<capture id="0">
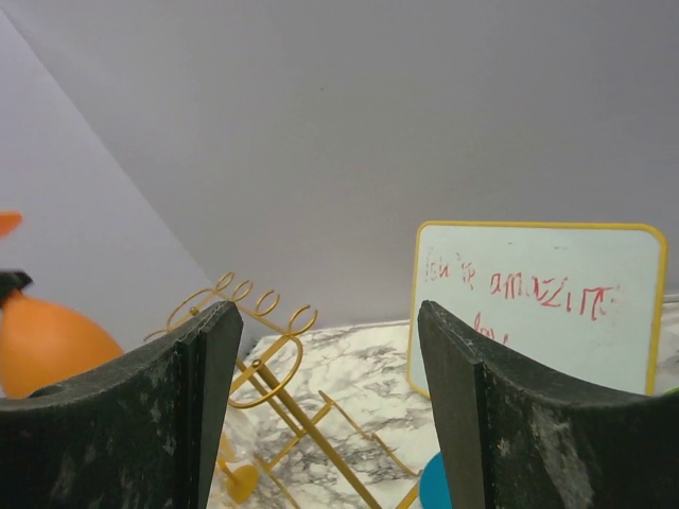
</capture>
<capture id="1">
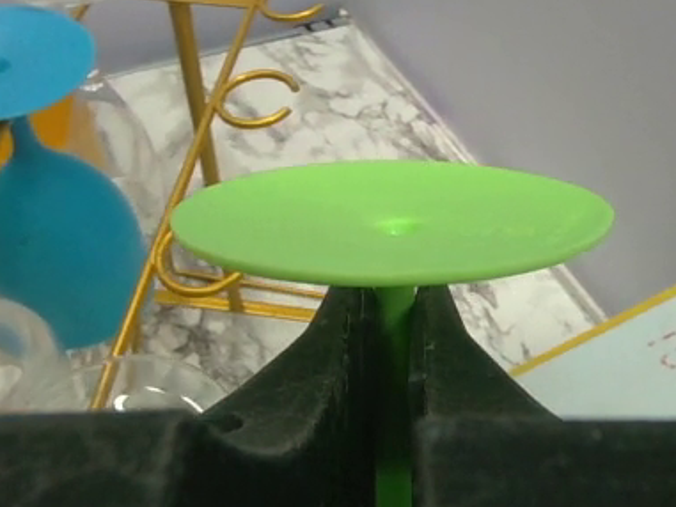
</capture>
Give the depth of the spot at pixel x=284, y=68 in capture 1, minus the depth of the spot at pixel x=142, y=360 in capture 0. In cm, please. 72.9 centimetres.
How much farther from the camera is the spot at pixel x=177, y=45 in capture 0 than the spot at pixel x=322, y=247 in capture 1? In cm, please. 58.9 centimetres.
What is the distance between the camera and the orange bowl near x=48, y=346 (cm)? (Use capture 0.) 28.8 centimetres.
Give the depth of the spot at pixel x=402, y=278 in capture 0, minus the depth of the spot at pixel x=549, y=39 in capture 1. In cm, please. 27.0 centimetres.
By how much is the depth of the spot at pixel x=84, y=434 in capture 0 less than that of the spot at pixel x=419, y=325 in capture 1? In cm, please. 4.9 centimetres.
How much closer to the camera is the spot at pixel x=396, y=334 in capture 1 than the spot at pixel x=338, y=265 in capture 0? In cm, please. 76.3 centimetres.
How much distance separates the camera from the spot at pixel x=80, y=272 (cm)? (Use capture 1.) 36.7 centimetres.
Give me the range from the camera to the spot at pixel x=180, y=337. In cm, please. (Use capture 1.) 60.4 centimetres.
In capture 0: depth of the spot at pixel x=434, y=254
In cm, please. 65.8 centimetres.
